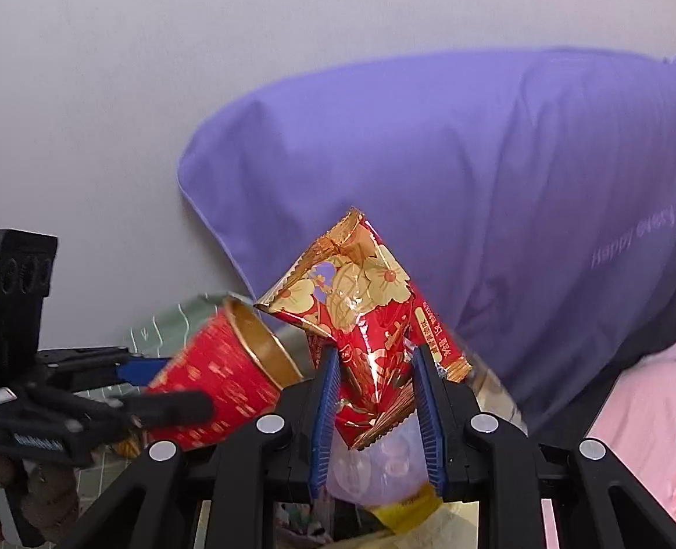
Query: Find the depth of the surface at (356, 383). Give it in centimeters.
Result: 11.4 centimeters
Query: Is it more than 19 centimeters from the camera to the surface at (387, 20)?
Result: yes
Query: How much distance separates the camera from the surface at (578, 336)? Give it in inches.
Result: 16.1 inches
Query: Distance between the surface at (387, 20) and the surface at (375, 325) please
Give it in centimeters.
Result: 41.1 centimeters
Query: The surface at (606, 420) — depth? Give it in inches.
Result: 14.8 inches
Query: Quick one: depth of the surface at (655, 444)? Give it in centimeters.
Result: 31.0 centimeters
